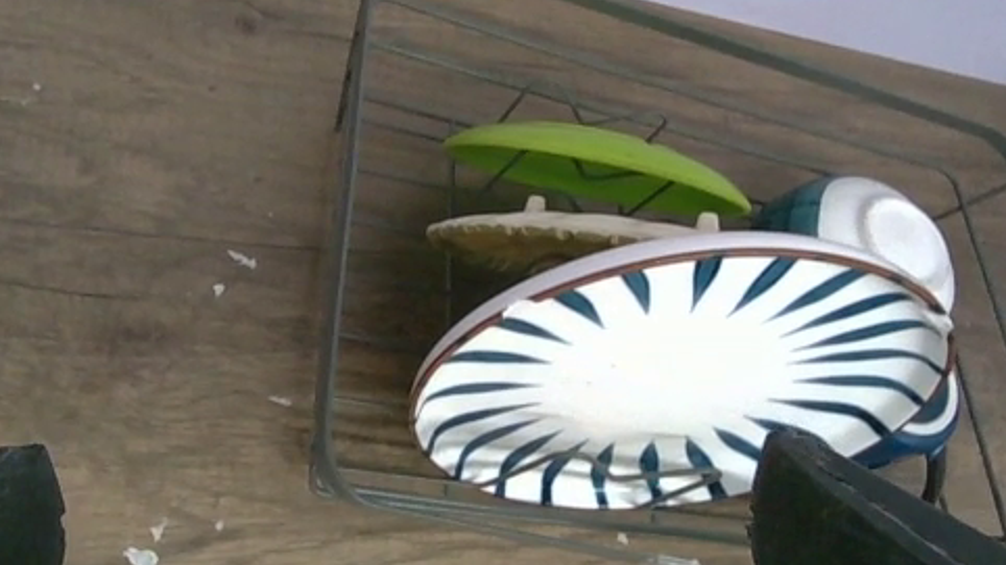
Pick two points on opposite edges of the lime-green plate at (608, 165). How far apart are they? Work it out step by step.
True size ≈ 13.3 cm
Opposite edges: (456, 133), (745, 196)
Size in pixels = √((745 − 456)² + (196 − 133)²) = 296 px
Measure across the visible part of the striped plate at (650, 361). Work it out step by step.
True size ≈ 19.5 cm
Opposite edges: (413, 398), (950, 342)
Size in pixels = √((950 − 413)² + (398 − 342)²) = 540 px
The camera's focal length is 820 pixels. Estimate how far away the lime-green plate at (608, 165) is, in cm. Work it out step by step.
Distance = focal length × true size / size in pixels = 820 × 13.3 / 296 = 36.8 cm
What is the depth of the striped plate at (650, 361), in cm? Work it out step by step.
Distance = focal length × true size / size in pixels = 820 × 19.5 / 540 = 29.6 cm
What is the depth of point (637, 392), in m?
0.321
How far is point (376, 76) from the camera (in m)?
0.480
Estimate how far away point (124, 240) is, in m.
0.382
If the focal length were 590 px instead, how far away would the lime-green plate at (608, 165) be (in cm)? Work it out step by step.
Distance = focal length × true size / size in pixels = 590 × 13.3 / 296 = 26.5 cm
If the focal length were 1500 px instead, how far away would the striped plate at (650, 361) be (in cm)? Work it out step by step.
Distance = focal length × true size / size in pixels = 1500 × 19.5 / 540 = 54.2 cm
